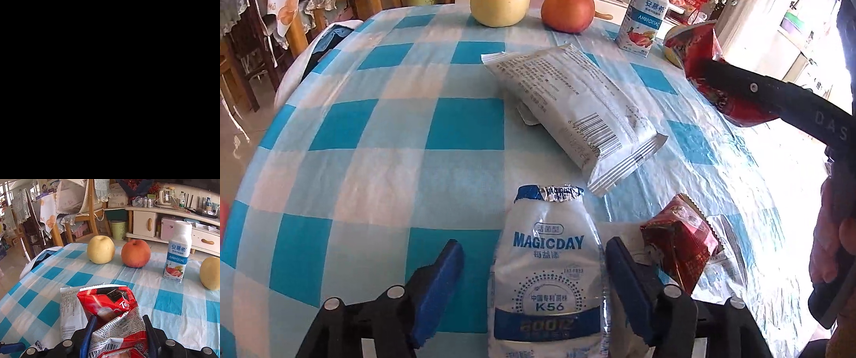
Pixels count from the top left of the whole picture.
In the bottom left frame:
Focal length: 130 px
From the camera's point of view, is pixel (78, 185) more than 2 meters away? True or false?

false

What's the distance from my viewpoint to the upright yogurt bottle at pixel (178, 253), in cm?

23.5 centimeters

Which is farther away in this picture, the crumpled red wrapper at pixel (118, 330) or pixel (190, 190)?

pixel (190, 190)

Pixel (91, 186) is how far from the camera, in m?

1.116 meters

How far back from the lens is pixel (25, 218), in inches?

41.7 inches

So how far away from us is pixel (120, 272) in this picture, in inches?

12.8 inches

